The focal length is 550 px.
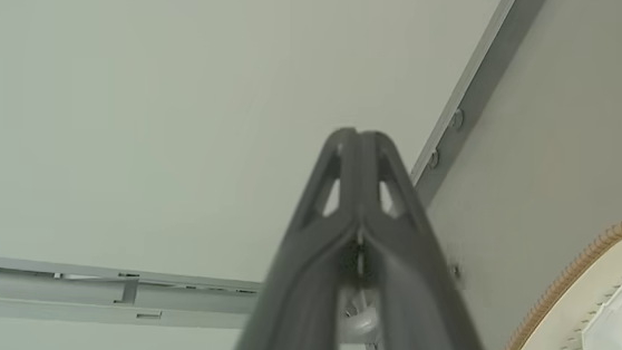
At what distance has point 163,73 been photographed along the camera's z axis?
0.746 metres

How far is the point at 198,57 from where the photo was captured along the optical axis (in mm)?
738

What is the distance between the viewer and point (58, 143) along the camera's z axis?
0.801m

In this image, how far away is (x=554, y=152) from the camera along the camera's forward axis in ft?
2.320

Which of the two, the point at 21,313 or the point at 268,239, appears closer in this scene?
the point at 21,313

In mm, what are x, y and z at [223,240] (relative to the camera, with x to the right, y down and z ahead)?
(-149, 110, 975)

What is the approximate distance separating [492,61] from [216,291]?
0.621m

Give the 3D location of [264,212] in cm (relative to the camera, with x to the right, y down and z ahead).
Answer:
(-7.6, 6.1, 94.2)

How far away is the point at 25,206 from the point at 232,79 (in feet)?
1.269

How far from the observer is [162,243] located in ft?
3.151

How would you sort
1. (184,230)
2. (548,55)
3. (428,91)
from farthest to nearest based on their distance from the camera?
(184,230) > (428,91) > (548,55)

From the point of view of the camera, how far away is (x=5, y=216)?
87.6cm

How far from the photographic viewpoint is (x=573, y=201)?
0.669m

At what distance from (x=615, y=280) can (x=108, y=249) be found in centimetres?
77.0

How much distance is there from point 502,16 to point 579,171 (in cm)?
23.9

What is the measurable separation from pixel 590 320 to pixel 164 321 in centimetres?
63.0

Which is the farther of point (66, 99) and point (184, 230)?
point (184, 230)

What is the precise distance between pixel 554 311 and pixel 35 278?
761 millimetres

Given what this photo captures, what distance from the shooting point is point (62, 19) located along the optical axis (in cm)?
67.6

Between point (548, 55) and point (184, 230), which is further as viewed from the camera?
point (184, 230)

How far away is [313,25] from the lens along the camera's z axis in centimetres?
72.3

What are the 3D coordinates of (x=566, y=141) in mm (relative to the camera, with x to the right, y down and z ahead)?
(327, -42, 688)

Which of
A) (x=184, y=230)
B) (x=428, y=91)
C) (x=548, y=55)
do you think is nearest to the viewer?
(x=548, y=55)
